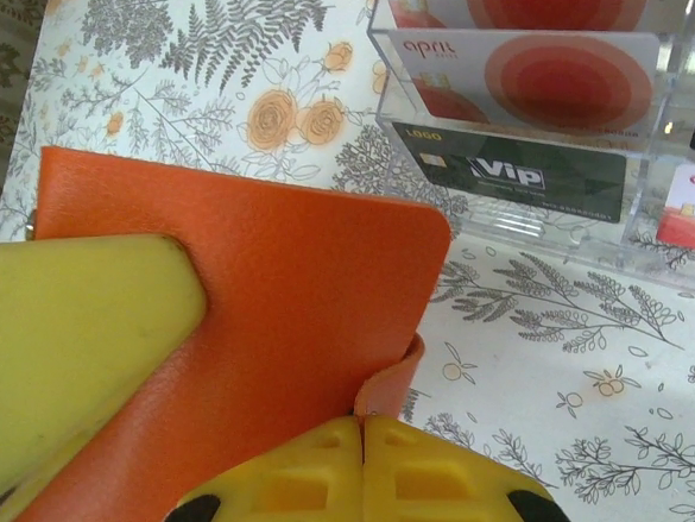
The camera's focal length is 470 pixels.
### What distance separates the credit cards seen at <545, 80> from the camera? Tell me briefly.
In camera coordinates, the credit cards seen at <545, 80> has a depth of 0.152 m.

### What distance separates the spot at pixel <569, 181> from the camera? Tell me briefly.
In camera coordinates, the spot at pixel <569, 181> has a depth of 0.167 m.

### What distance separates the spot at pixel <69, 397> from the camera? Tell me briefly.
In camera coordinates, the spot at pixel <69, 397> has a depth of 0.062 m.

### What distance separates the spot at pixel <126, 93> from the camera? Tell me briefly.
In camera coordinates, the spot at pixel <126, 93> has a depth of 0.387 m.

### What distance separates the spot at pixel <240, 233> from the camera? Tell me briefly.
In camera coordinates, the spot at pixel <240, 233> has a depth of 0.073 m.

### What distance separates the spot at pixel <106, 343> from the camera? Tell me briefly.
In camera coordinates, the spot at pixel <106, 343> has a depth of 0.066 m.

